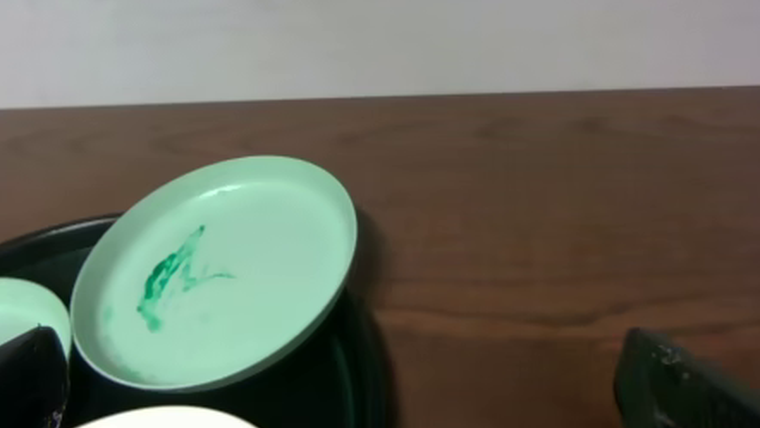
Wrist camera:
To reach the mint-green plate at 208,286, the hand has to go left.
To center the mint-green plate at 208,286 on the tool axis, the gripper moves 7.9 cm left and 14.0 cm down.
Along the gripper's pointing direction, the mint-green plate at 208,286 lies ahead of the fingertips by 21.8 cm.
